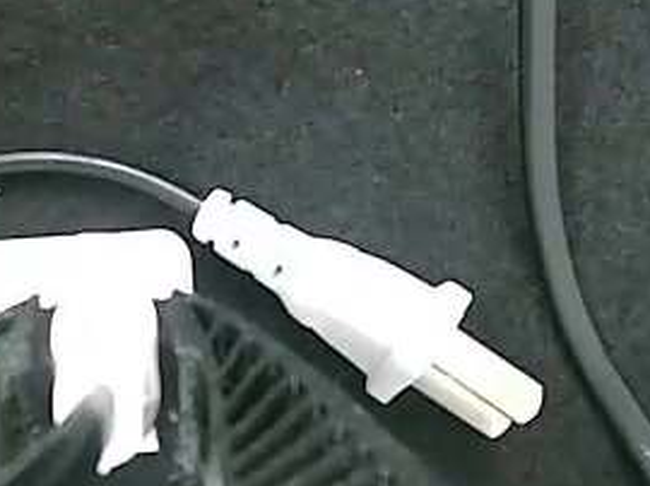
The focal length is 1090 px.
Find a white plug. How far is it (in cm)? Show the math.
Position in the image: (371, 309)
Opposite edges: (246, 273), (541, 391)
Size in pixels = sqrt((541 - 246)^2 + (391 - 273)^2) = 318 px
Real size ≈ 4.4 cm
Distance from the camera = focal length * real size / size in pixels = 1090 * 4.4 / 318 = 15.1 cm
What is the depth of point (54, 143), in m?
0.162
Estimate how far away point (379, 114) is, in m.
0.164
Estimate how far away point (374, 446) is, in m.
0.106
